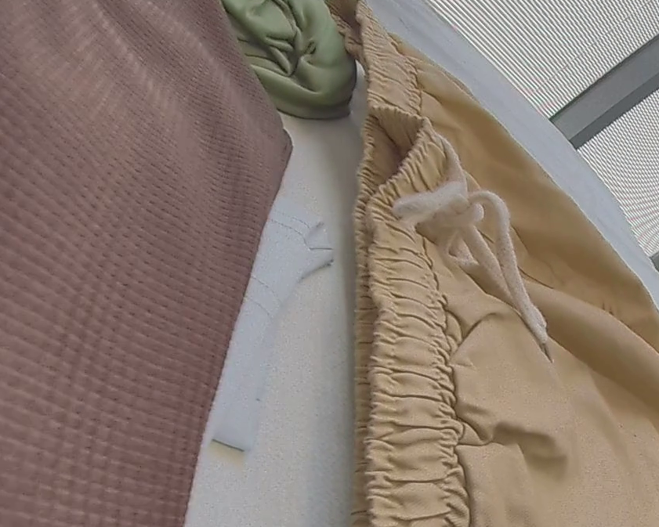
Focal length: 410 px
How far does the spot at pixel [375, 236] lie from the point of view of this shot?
0.142 m
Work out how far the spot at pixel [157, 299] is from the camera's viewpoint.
0.083 m
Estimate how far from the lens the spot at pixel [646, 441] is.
0.207 m
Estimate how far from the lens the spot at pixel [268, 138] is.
0.154 m
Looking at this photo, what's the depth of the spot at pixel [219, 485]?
0.083 m
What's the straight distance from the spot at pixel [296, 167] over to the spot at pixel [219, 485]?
0.125 m
